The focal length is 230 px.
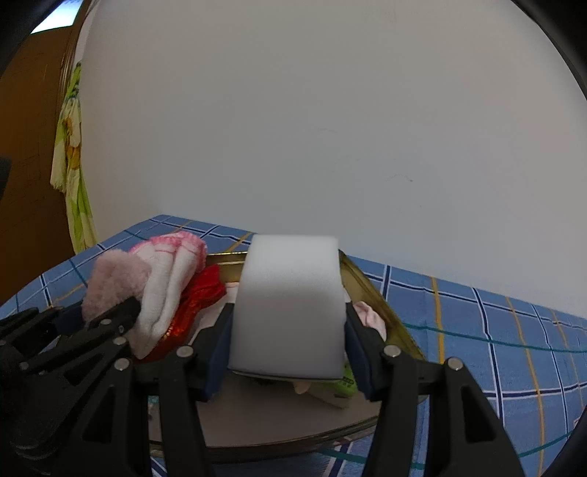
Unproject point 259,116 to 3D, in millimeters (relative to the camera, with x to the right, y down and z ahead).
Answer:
(-48, -222, 324)

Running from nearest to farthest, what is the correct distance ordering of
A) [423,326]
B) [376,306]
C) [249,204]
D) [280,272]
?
[280,272], [376,306], [423,326], [249,204]

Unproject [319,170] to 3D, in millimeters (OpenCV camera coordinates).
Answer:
(47, -120, 324)

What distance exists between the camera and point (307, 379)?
9.2cm

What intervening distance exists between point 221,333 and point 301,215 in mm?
297

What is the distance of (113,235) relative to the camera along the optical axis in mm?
745

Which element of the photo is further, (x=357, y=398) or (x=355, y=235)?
(x=355, y=235)

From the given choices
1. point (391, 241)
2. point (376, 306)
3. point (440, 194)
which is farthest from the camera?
point (391, 241)

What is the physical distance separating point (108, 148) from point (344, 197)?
2.633ft

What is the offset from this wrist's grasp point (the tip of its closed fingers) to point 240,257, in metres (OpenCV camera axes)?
(-0.056, -0.028, 0.131)

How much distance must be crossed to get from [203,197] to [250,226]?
12.9 cm

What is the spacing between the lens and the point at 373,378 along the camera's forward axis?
0.213 feet

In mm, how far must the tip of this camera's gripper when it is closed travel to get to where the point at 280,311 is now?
22

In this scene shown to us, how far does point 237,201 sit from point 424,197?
321 millimetres

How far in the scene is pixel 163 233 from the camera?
1.275ft

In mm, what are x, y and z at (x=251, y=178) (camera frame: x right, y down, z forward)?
(-65, -126, 379)

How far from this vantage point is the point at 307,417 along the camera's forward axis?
0.126m

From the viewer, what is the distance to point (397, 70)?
0.208m

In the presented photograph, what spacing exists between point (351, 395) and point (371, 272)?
19.6 cm

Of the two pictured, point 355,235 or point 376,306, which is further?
point 355,235

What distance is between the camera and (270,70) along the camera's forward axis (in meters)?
0.280

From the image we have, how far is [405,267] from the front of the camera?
321mm

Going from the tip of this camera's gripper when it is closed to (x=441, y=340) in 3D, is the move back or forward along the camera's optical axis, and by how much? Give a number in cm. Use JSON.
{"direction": "forward", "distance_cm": 5.5}

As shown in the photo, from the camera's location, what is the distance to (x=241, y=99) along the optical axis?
12.64 inches

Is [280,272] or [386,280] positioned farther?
[386,280]

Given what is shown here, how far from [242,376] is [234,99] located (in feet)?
1.337

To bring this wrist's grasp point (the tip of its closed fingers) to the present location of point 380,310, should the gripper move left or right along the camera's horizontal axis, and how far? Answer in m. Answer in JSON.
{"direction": "right", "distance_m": 0.076}
